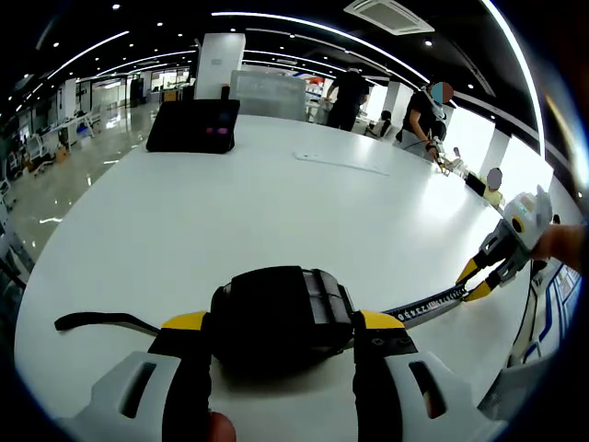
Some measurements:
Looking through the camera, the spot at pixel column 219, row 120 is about 40 cm away.
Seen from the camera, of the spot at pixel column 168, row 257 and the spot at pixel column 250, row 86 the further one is the spot at pixel column 250, row 86.
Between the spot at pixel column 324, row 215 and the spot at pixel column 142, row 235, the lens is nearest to the spot at pixel column 142, row 235.
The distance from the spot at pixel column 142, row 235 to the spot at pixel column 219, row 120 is 34 cm.
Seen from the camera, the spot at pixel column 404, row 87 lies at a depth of 376 cm.
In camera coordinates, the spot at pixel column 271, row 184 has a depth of 34 cm.
